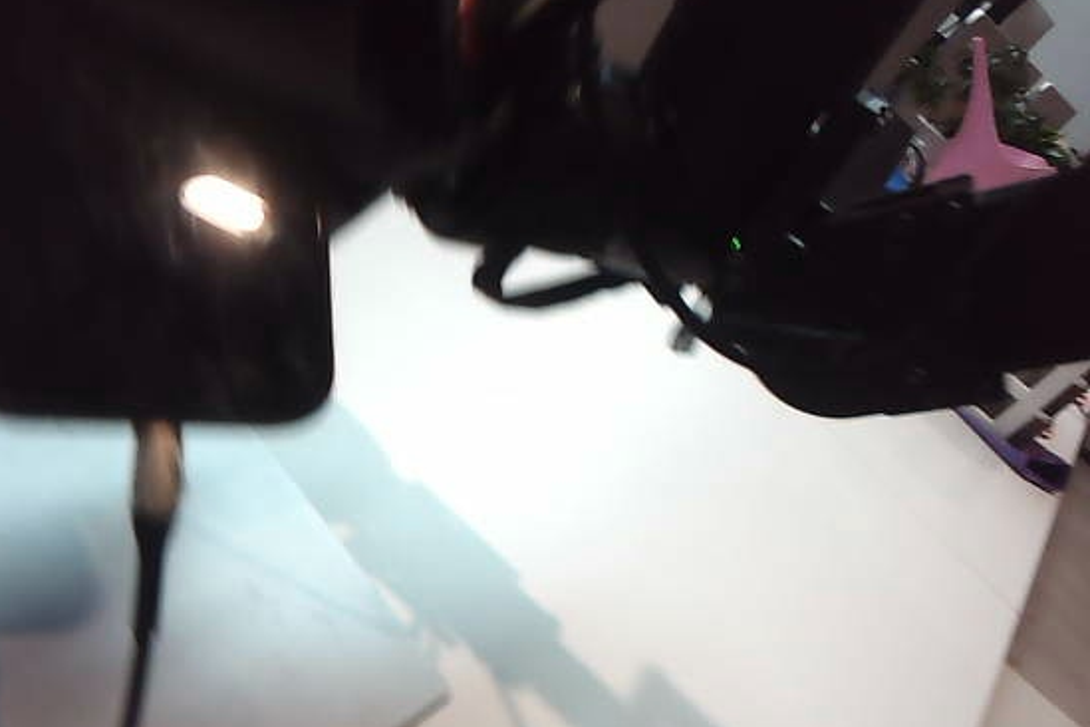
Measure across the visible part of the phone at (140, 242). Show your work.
Actual size: about 8.7 cm
Opposite edges: (138, 30), (142, 415)
Size in pixels = sqrt((142 - 138)^2 + (415 - 30)^2) = 385 px
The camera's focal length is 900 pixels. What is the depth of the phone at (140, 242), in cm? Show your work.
Distance = focal length * actual size / size in pixels = 900 * 8.7 / 385 = 20.3 cm
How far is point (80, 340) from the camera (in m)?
0.184
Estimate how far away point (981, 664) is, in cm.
60.7
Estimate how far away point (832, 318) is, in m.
0.260
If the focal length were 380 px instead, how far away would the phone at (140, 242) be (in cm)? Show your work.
Distance = focal length * actual size / size in pixels = 380 * 8.7 / 385 = 8.6 cm
